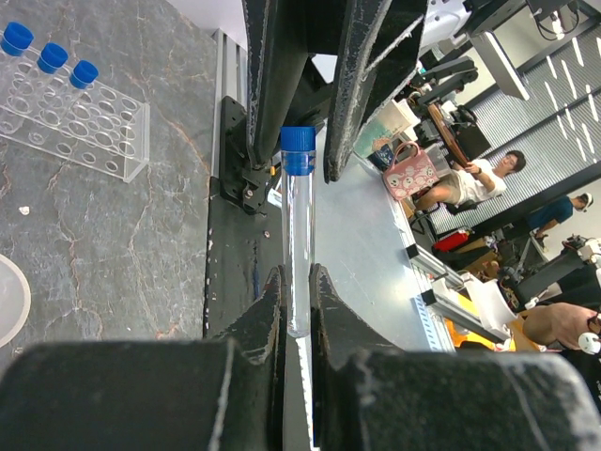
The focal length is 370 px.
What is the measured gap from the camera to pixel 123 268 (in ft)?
0.946

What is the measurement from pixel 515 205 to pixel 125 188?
435.6 centimetres

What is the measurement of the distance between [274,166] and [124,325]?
32.4cm

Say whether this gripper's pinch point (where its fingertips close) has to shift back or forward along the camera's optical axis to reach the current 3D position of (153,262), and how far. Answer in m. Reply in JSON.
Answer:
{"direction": "forward", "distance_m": 0.163}

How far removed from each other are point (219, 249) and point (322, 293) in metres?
0.285

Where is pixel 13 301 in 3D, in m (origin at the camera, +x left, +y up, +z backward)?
(0.165, -0.042, -0.205)

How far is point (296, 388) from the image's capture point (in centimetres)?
35.8

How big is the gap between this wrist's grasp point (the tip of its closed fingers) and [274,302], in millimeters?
47

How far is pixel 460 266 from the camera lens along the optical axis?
14.096ft

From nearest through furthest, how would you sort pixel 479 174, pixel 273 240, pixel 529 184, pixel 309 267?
1. pixel 309 267
2. pixel 273 240
3. pixel 479 174
4. pixel 529 184

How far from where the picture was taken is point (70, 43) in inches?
14.49

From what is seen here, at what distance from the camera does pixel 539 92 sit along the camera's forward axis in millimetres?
3815

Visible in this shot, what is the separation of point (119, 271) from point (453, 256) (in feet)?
14.698

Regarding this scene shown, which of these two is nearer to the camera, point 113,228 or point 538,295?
point 113,228

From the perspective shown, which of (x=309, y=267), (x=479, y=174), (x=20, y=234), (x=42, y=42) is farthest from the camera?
(x=479, y=174)

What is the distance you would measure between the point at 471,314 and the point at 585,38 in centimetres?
411.8

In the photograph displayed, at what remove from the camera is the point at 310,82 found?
413 millimetres

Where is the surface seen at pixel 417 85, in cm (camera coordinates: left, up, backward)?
(-43.3, 54.6, -141.7)

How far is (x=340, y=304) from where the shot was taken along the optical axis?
101 millimetres

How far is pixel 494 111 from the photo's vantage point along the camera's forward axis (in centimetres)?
406.9

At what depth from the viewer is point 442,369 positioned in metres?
0.032

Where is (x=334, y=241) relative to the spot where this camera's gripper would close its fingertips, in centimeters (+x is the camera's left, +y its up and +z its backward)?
(-4.8, -0.3, -43.2)

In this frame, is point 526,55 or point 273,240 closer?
point 273,240

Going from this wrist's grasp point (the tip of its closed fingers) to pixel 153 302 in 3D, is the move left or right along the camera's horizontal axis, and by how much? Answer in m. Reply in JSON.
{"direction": "left", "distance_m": 0.120}

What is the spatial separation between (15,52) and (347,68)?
223mm

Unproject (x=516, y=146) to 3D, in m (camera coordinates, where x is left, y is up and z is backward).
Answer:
(-2.266, 0.871, -3.927)

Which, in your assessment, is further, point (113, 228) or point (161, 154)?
point (161, 154)
